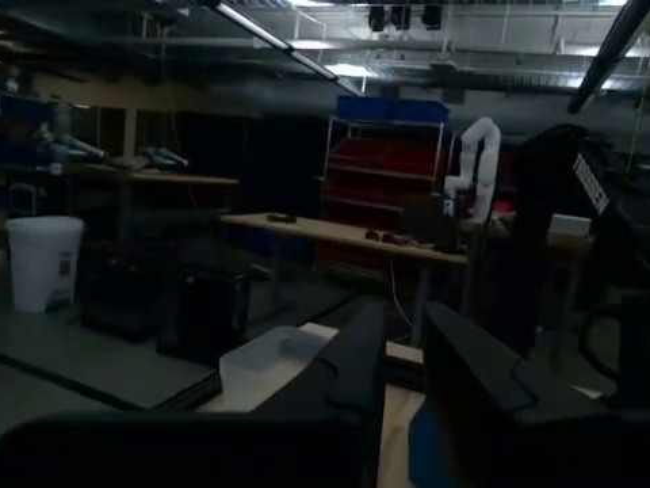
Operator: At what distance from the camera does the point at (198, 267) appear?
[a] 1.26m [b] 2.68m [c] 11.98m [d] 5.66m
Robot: b
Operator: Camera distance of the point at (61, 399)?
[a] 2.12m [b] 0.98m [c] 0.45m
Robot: a
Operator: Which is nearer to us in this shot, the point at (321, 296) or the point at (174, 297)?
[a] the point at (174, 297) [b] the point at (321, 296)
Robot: a
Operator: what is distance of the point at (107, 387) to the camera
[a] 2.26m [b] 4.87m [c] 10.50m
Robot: a
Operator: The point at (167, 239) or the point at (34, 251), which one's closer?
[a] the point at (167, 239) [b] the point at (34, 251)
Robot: b
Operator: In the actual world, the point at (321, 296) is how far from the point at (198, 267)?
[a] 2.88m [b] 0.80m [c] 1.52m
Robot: c
